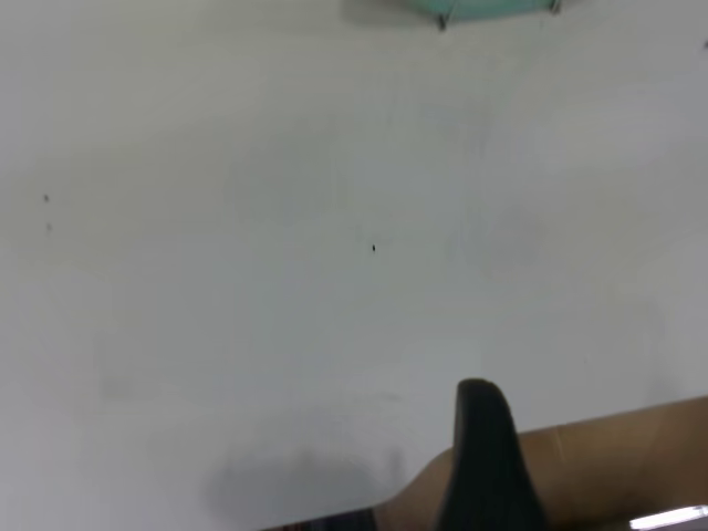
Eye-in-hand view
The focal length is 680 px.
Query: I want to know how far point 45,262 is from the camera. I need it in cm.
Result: 43.5 centimeters
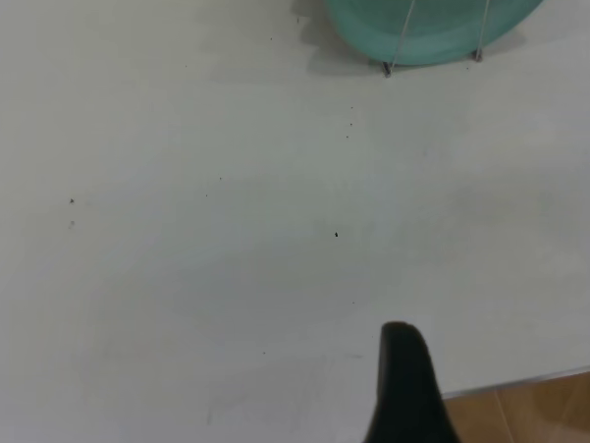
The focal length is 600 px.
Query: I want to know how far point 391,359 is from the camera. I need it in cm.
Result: 11.1 centimeters
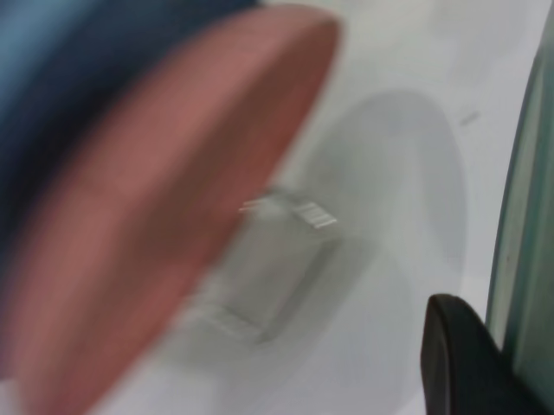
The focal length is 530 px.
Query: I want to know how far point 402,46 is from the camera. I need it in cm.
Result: 33.6 centimeters
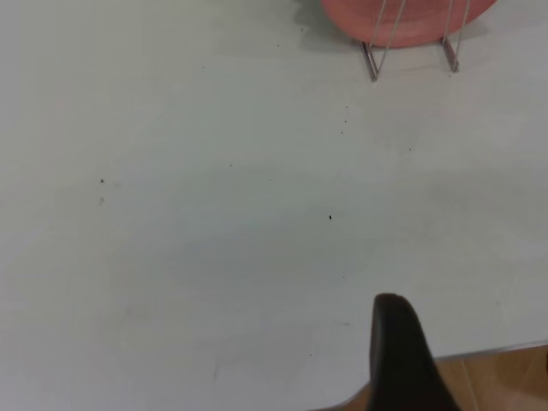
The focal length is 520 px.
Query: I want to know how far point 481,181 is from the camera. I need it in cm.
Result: 48.3 centimeters
